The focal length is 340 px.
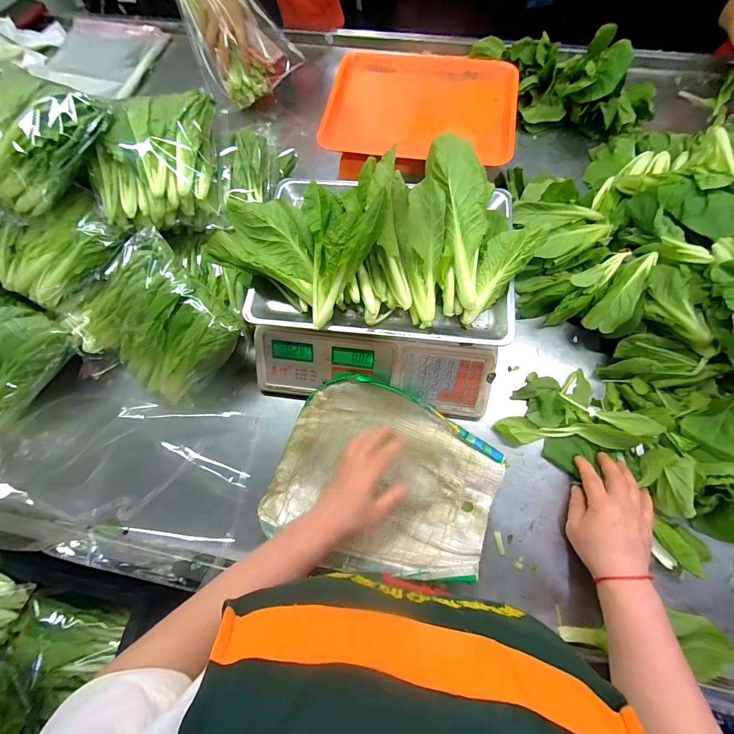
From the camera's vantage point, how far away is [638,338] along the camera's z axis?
476 millimetres

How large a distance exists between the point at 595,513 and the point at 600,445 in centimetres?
10.3

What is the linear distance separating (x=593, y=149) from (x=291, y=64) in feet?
1.987

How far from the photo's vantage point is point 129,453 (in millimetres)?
491

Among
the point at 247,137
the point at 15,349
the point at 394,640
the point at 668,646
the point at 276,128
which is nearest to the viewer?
the point at 394,640

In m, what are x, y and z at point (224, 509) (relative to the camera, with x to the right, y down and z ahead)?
(-0.192, 0.191, 0.458)

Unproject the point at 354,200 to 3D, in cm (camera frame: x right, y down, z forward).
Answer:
(-1.7, -21.2, 43.4)

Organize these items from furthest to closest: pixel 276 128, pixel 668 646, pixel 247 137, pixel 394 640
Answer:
pixel 276 128, pixel 247 137, pixel 668 646, pixel 394 640

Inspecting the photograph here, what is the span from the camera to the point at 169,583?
399 mm

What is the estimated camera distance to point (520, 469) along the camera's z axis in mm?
467

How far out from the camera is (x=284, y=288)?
437mm

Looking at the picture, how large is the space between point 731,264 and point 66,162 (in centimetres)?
83.1

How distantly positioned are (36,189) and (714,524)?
0.947 metres

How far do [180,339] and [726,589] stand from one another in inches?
29.27

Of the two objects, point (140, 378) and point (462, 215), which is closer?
point (462, 215)

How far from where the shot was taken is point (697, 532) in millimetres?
432

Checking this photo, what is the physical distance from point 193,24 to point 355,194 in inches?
20.71

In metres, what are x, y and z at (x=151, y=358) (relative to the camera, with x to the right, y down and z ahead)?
(-0.297, -0.011, 0.470)

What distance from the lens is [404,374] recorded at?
467mm

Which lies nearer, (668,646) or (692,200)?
(668,646)

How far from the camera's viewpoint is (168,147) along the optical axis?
1.517ft

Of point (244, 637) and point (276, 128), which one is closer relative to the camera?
point (244, 637)

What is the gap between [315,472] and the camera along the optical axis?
476 millimetres
